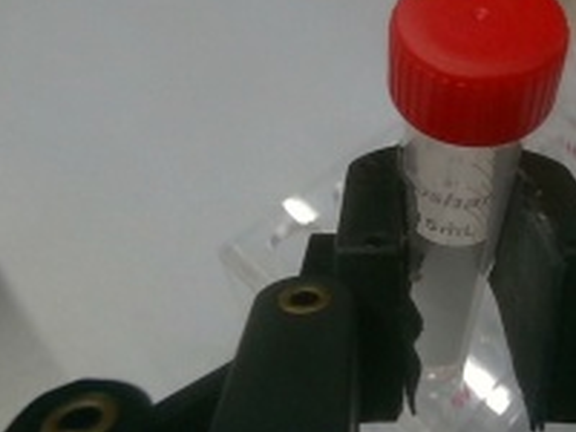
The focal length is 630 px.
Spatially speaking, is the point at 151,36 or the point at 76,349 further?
the point at 151,36

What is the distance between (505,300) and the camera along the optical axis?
0.297 feet

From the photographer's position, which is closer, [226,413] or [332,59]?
[226,413]

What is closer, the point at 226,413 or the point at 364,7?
the point at 226,413

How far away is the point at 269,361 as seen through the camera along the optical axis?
64 millimetres

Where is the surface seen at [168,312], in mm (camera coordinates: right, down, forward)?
(-44, 37, 254)

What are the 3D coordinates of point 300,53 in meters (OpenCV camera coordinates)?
(0.008, -0.090, 0.342)

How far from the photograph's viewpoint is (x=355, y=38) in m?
0.345

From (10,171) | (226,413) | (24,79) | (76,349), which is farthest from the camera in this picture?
(24,79)

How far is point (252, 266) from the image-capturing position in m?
0.174

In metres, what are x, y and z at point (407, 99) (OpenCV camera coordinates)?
(0.012, -0.012, 0.060)

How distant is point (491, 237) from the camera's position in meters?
0.086

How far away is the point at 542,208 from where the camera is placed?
7.9cm

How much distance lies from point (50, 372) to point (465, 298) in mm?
193

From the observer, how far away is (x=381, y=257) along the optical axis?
75 mm

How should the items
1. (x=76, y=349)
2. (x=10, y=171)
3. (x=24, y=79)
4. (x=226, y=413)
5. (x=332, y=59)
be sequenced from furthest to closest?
1. (x=24, y=79)
2. (x=332, y=59)
3. (x=10, y=171)
4. (x=76, y=349)
5. (x=226, y=413)

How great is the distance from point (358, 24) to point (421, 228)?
0.289m

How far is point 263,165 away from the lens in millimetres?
295

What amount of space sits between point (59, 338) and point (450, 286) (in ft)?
0.649

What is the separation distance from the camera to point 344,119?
12.05 inches

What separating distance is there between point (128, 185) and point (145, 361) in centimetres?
8.9

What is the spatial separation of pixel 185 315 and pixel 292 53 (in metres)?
0.161

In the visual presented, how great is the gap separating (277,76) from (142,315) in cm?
14.5
